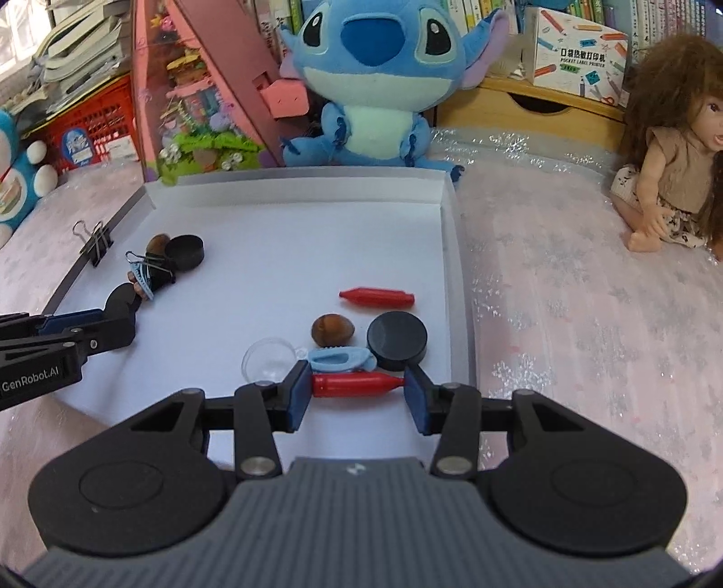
In camera coordinates, the spot at pixel 335,69 has a depth of 224 millimetres.
The z-distance from the camera to the spot at pixel 536,257 is 232 millimetres.
The distance from the spot at pixel 127,310 to the spot at pixel 335,69 is 238 millimetres.
The distance between the lens and the spot at pixel 428,84 is 230 millimetres.
Of the spot at pixel 533,407 and the spot at pixel 620,316, the one in front from the camera's view is the spot at pixel 533,407.
